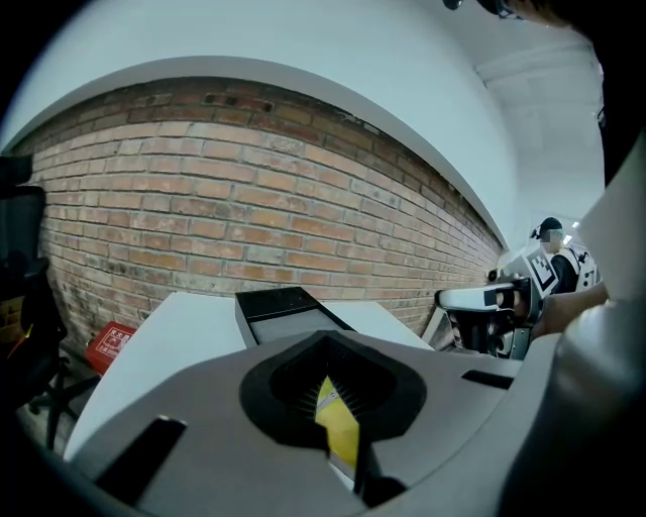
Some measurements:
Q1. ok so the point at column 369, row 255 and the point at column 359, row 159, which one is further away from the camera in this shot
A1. The point at column 369, row 255.

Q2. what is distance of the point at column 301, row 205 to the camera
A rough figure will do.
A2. Roughly 0.45 m.

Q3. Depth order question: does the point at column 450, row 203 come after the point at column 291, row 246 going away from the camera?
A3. Yes.

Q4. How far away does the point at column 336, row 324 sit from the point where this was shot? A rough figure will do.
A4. Roughly 0.35 m.

